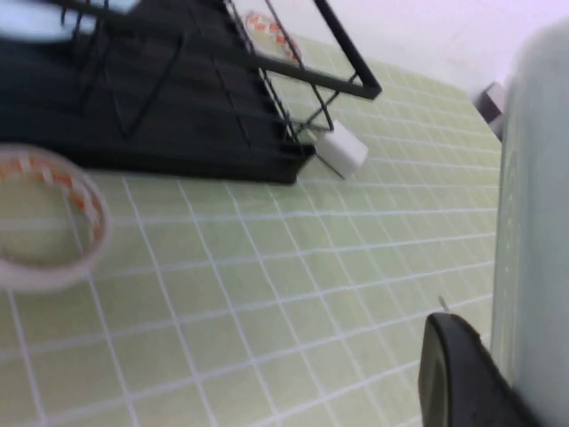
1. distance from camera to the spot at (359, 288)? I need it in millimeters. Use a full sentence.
The camera is separated from the spot at (359, 288) by 518 millimeters.
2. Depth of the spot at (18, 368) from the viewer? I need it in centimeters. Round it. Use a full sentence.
Seen from the camera, the spot at (18, 368) lies at a depth of 30 centimeters.
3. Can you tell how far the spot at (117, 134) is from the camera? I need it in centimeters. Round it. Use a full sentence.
The spot at (117, 134) appears at a camera distance of 42 centimeters.
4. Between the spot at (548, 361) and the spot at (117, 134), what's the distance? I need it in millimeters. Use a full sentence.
The 3D distance between the spot at (548, 361) and the spot at (117, 134) comes to 374 millimeters.
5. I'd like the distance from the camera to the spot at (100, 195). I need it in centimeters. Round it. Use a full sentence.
The camera sees the spot at (100, 195) at a depth of 39 centimeters.
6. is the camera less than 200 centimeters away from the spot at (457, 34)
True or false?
True
